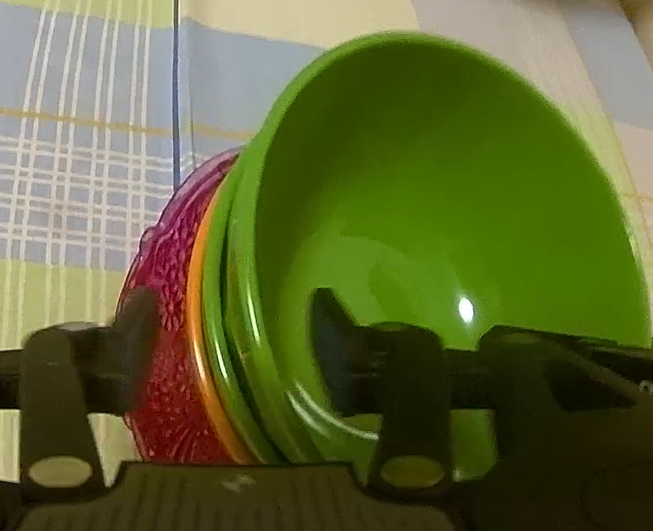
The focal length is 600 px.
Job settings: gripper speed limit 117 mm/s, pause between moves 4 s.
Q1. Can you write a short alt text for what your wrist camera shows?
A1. Dark gripper fingers are positioned around a stack of colorful bowls on a checked cloth.

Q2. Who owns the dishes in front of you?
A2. I can't tell that from a photo

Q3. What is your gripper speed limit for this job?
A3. 117 mm/s

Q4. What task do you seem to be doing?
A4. Probably gripping or handling stacked dishes

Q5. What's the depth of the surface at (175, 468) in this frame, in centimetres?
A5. 6.5 cm

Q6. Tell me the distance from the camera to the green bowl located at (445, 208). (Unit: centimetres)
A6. 21.5 cm

